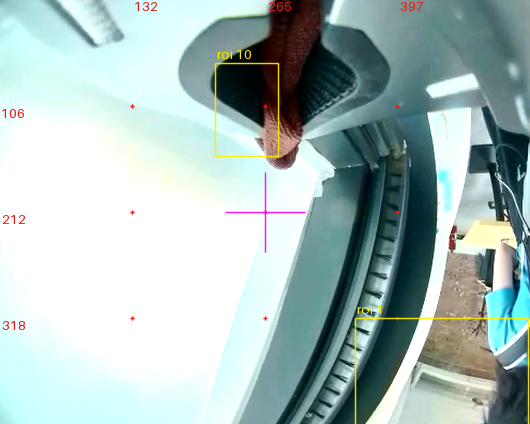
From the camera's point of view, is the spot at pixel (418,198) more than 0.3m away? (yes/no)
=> No
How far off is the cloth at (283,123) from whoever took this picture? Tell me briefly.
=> From the lens, the cloth at (283,123) is about 0.079m away.
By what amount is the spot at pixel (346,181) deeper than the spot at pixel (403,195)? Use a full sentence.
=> Measured from the camera, the spot at pixel (346,181) sits behind the spot at pixel (403,195) by 0.034m.
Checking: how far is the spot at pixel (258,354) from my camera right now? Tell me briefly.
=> The spot at pixel (258,354) sits 0.130m from the camera.
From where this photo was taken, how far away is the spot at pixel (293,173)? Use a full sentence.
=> The estimated depth of the spot at pixel (293,173) from the camera is 0.150m.
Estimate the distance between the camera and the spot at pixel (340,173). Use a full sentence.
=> Looking through the camera, the spot at pixel (340,173) is about 0.152m away.
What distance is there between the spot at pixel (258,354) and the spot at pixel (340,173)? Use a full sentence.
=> A straight line from the spot at pixel (258,354) to the spot at pixel (340,173) would be 0.202m long.
